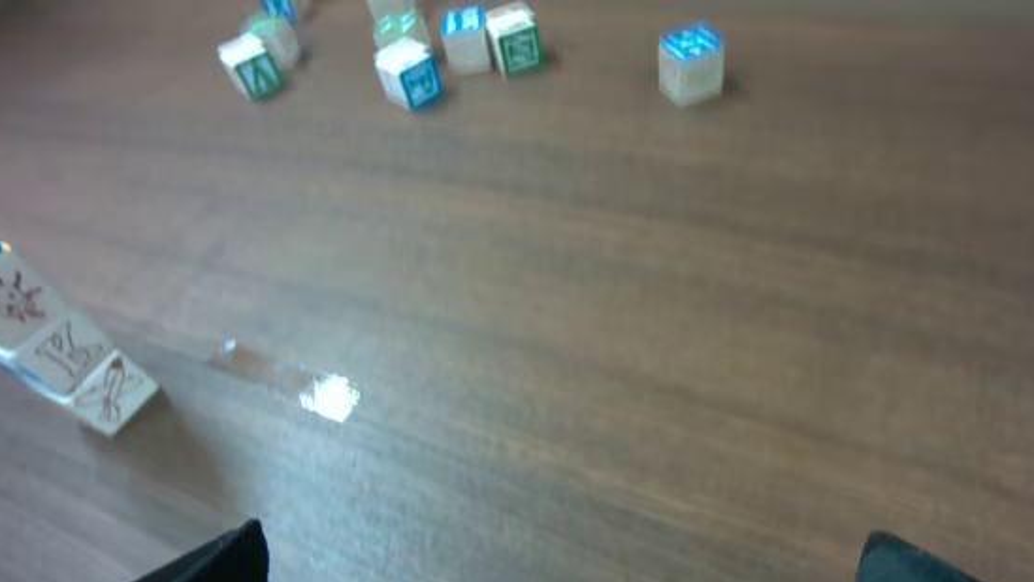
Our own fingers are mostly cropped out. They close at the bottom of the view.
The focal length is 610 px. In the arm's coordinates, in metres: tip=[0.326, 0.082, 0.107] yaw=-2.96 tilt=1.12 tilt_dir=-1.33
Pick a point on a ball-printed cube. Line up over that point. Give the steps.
Ball-printed cube: at (692, 46)
Spot straight below the gripper: below the image
Gap right in the image ≈ 0.065 m
Gap up in the image ≈ 0.333 m
Image right, in the arm's axes = (cos(yaw), sin(yaw)) = (cos(-2.96), sin(-2.96)) = (-0.984, -0.181)
Image up, in the arm's axes = (-sin(yaw), cos(yaw)) = (0.181, -0.984)
Move = gap right × image right + gap up × image up = 0.065 × (-0.984, -0.181) + 0.333 × (0.181, -0.984) = (-0.004, -0.339) m
Goal = tip + move = (0.326, 0.082) + (-0.004, -0.339) = (0.322, -0.257) m
Distance to move = √((-0.004)² + (-0.339)²) = 0.339 m
Lined up before moving (within 0.02 m)? 0.339 ≥ 0.02, so no
